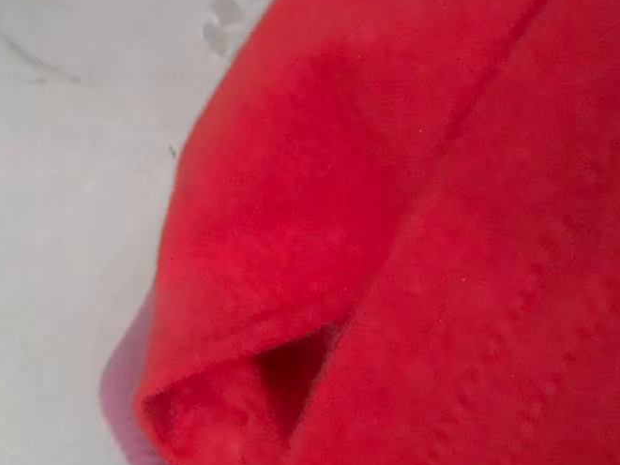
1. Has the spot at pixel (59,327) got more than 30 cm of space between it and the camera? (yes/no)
No
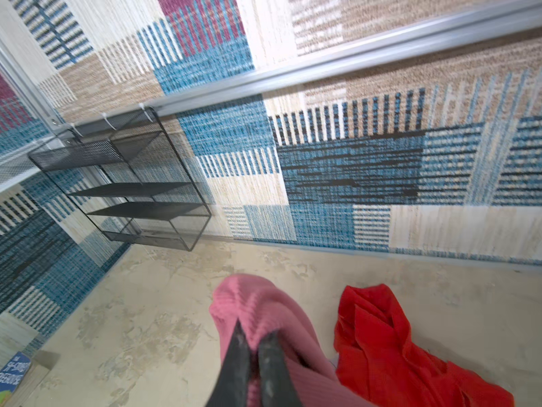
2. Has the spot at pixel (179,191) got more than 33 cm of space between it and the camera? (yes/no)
Yes
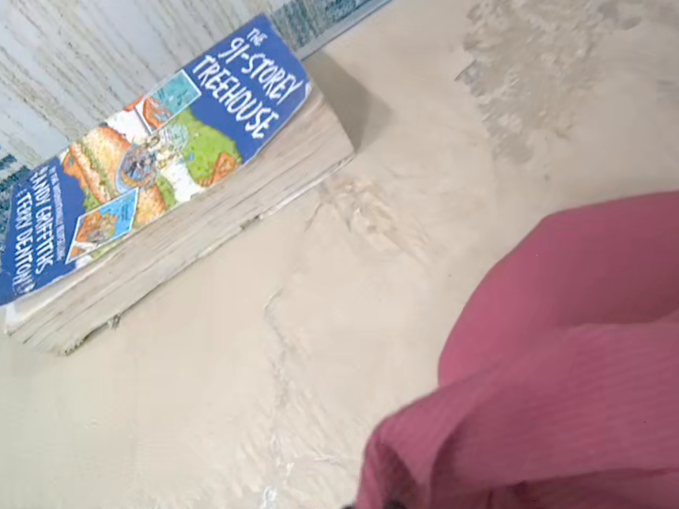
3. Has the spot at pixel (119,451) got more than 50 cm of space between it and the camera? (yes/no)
No
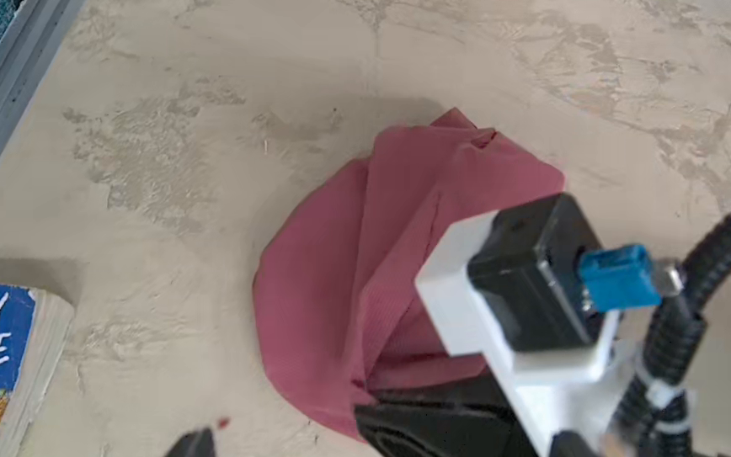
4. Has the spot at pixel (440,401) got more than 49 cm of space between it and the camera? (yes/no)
No
